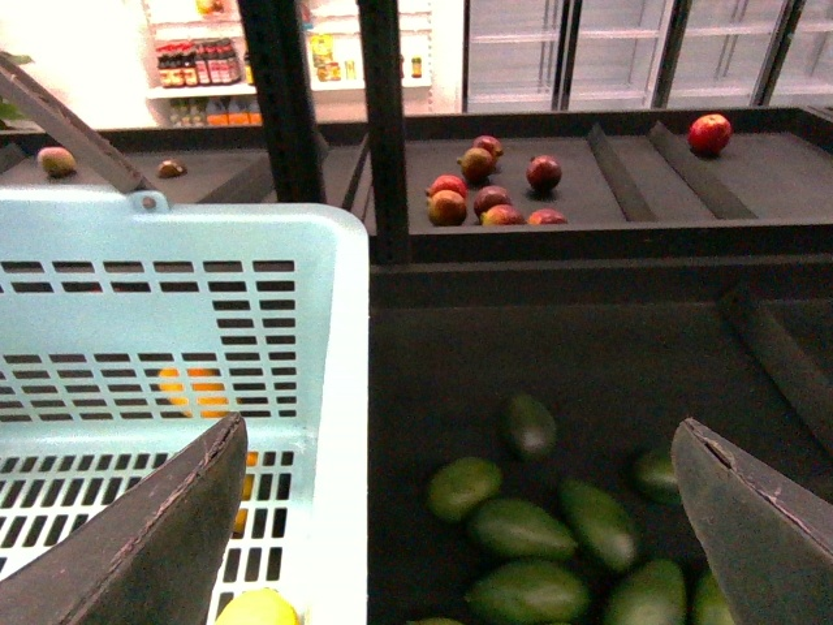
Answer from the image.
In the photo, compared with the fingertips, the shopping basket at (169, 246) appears higher.
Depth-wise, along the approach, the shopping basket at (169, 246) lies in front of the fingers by 205 mm.
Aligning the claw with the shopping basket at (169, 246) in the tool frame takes 153 mm left and 45 mm down.
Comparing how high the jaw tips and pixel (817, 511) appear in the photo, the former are higher.
